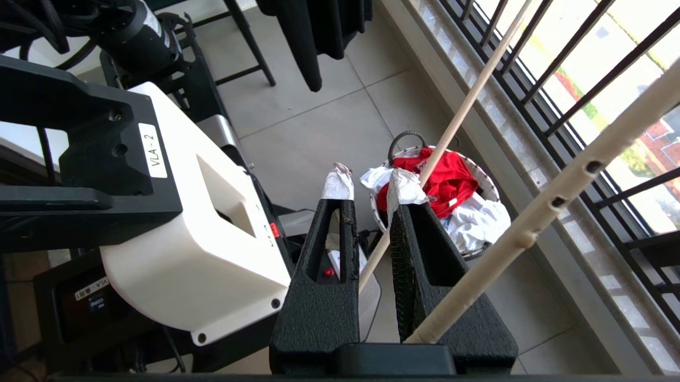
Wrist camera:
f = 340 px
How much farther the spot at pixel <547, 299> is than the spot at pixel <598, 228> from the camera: one hundred ninety-seven millimetres.
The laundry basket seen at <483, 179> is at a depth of one thousand eighteen millimetres.
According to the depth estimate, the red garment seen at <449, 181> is nine hundred eighty-six millimetres from the camera.
